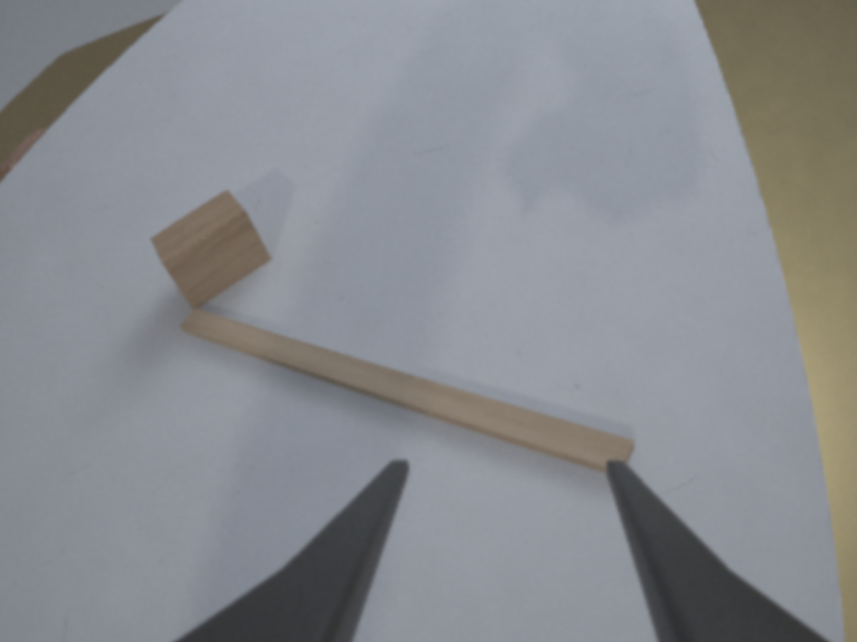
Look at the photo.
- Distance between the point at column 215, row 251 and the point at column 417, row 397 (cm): 18 cm
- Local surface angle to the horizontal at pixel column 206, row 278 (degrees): 90°
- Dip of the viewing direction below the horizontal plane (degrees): 43°
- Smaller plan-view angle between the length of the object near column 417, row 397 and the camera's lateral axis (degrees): 31°
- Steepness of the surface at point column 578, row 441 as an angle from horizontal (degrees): 0°
